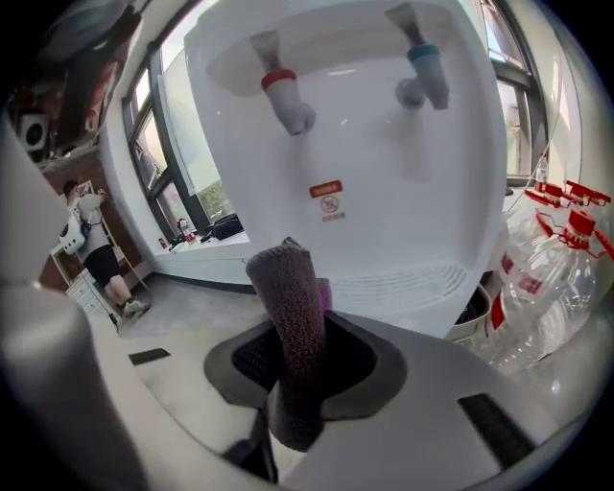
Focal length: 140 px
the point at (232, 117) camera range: 4.5 inches
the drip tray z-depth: 6.7 inches
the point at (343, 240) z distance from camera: 6.7 inches
